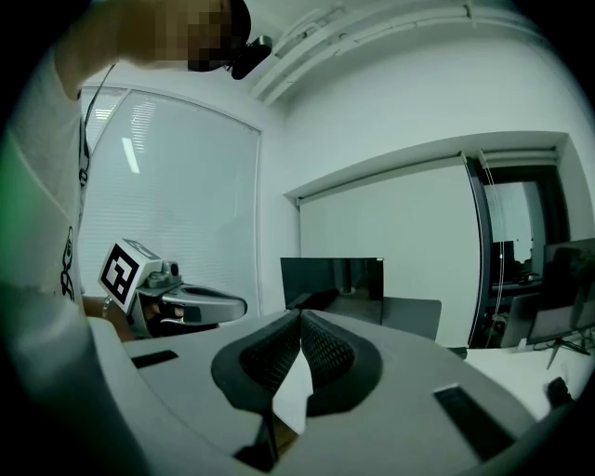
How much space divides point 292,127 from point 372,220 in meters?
1.288

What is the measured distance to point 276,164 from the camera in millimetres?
1276

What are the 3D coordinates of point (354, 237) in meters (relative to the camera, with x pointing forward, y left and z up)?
(0.987, -0.403, 0.016)

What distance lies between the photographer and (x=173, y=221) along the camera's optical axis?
27.87 inches

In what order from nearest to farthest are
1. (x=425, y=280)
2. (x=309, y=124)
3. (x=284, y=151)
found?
(x=425, y=280) → (x=309, y=124) → (x=284, y=151)

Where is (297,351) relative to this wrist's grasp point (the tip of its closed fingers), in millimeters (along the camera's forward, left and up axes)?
(-12, -5, -36)

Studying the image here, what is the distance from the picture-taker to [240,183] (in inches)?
41.03

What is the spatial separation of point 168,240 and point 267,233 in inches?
28.51

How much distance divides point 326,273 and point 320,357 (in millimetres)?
694

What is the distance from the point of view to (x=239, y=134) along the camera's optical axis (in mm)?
1025

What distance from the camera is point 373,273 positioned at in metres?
0.589

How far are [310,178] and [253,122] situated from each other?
84.4 centimetres

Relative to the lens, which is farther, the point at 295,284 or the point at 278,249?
the point at 278,249

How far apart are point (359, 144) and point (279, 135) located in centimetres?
94.3

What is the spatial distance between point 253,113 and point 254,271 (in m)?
1.531

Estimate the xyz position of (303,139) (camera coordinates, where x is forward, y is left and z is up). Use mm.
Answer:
(1170, -39, 946)

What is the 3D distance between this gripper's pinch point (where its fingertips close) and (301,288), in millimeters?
808

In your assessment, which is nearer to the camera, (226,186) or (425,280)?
(425,280)

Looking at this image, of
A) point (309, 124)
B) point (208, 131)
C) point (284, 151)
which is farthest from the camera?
point (284, 151)

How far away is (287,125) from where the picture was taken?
1354 mm

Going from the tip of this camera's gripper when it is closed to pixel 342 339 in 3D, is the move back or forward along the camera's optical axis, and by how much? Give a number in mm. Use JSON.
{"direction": "back", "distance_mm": 44}

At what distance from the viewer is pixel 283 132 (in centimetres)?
136.0

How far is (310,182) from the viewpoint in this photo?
110.2 cm

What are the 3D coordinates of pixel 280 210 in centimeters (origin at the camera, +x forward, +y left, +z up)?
(127.7, 17.6, 27.0)

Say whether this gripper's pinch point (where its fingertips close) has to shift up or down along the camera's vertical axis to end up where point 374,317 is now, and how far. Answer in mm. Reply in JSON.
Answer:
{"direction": "down", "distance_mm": 322}

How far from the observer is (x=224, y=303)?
0.148m

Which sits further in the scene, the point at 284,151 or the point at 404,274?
the point at 284,151
